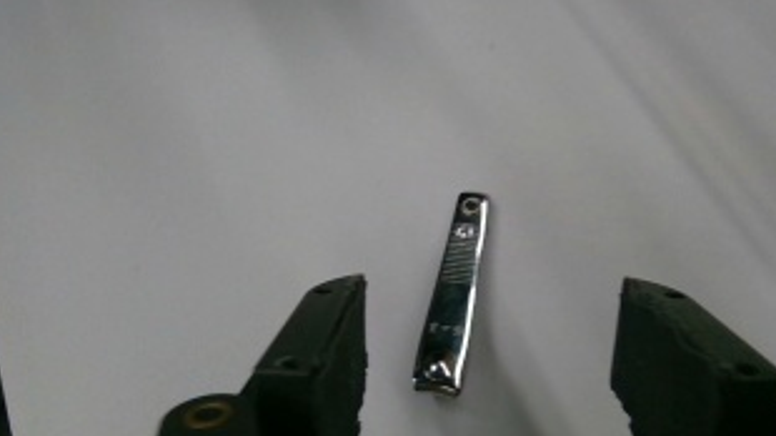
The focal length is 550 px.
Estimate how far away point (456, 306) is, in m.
0.141
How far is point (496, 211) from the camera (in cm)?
15.9
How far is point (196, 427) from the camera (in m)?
0.062
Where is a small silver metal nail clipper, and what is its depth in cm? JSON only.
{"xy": [454, 291], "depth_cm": 14.3}
